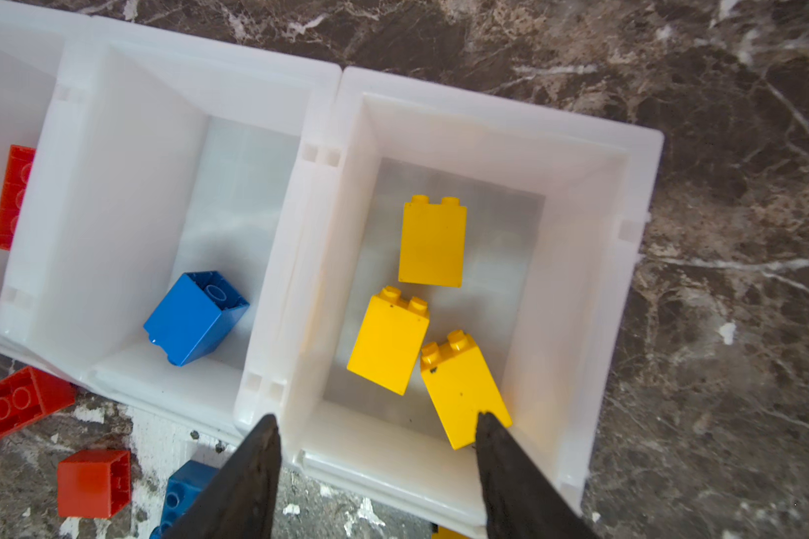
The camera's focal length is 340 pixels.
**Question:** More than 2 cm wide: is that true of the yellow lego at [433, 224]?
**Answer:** Yep.

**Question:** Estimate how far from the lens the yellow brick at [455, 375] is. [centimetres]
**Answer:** About 16.5 cm from the camera.

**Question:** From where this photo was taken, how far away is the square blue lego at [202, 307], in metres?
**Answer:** Roughly 0.184 m.

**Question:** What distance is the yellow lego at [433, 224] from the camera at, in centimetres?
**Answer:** 16.9 cm or so.

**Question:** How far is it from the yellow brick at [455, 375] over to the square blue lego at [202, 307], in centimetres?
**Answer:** Approximately 13.9 cm.

